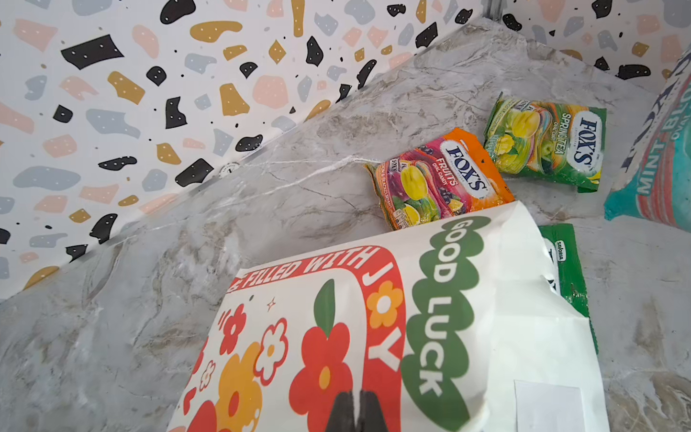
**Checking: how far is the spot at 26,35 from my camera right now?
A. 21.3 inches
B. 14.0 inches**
B. 14.0 inches

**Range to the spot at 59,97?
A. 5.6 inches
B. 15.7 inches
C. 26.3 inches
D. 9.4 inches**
B. 15.7 inches

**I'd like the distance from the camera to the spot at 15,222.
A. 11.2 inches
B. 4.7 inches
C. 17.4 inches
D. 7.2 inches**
C. 17.4 inches

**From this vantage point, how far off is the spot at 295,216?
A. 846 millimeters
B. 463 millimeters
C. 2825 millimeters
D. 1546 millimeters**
B. 463 millimeters

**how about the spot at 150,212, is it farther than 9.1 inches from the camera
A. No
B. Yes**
B. Yes

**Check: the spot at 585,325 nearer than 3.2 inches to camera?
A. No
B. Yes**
A. No

